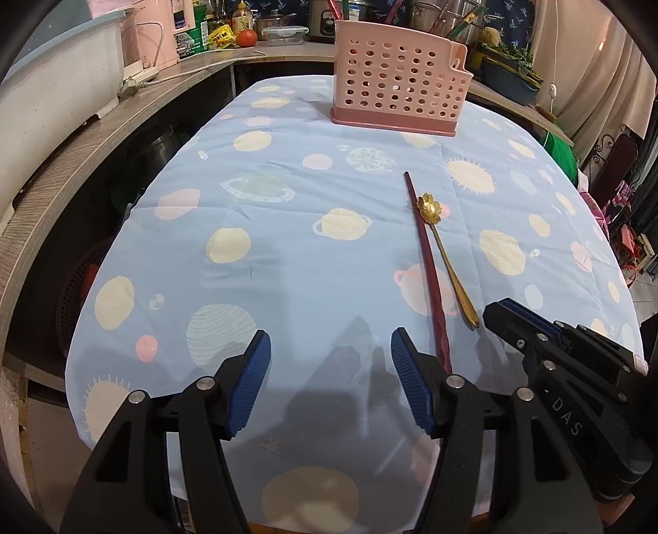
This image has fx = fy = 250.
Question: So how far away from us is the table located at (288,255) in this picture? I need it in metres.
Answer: 0.176 metres

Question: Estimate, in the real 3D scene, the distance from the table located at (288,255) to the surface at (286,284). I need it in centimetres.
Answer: 2.4 centimetres

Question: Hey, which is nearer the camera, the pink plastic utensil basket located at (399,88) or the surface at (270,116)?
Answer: the pink plastic utensil basket located at (399,88)

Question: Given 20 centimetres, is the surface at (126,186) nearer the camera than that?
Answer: no

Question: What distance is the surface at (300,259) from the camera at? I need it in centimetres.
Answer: 17.4 centimetres

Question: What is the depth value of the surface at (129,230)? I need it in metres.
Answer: 0.183 metres

